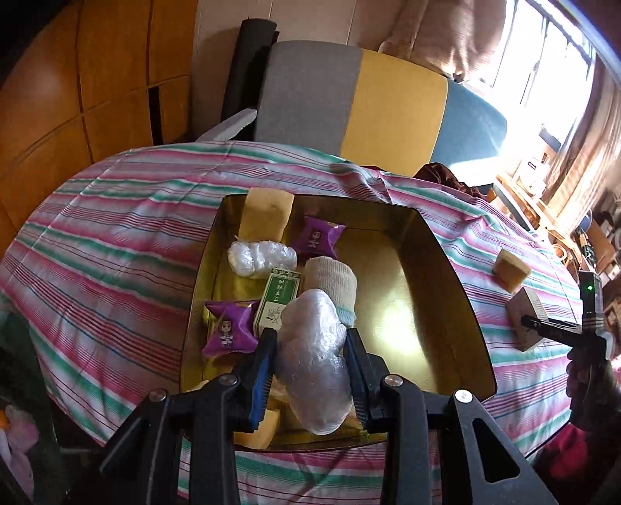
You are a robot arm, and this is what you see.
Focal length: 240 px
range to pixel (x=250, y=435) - 4 in
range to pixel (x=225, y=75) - 34 in
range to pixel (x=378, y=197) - 15 in
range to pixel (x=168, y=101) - 30 in
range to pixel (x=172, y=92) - 29 in
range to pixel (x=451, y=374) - 9 in
